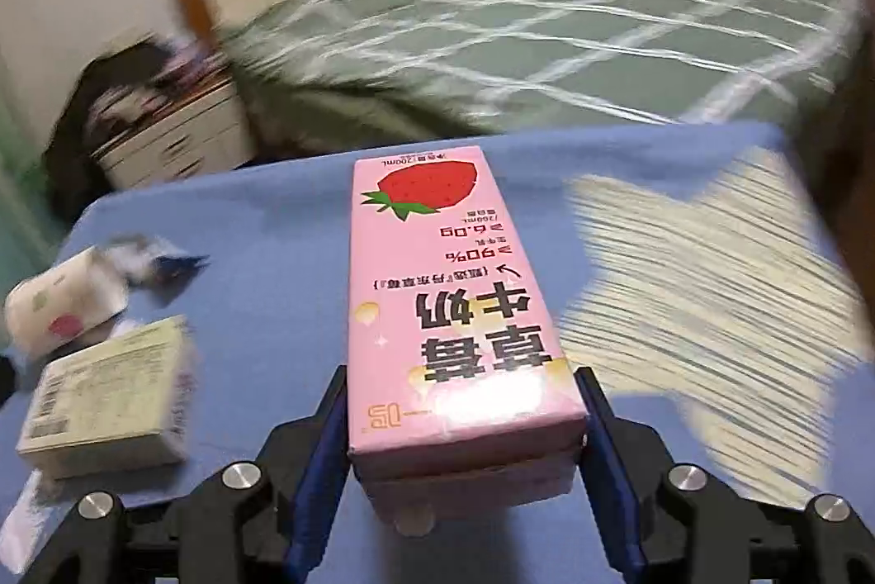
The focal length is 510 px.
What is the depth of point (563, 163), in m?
0.324
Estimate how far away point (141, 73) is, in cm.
157.8
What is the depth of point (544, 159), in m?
0.329
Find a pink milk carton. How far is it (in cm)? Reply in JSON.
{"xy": [465, 401], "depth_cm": 9.5}
